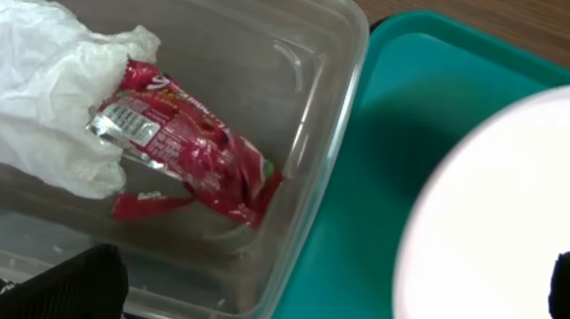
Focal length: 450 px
side-to-side offset of the large teal serving tray located at (446,74) from fingertips
Give it in cm. Tell me briefly.
Answer: Something like 8.3 centimeters right.
how far to the red wrapper located at (150,118) from the fingertips
Give it in cm. Tell me briefly.
Answer: That's about 18.9 centimeters.
How far in the gripper's pointing direction does the large teal serving tray located at (446,74) lie beyond the fingertips, in cm? Tell me briefly.
Answer: Close to 25.6 centimeters.
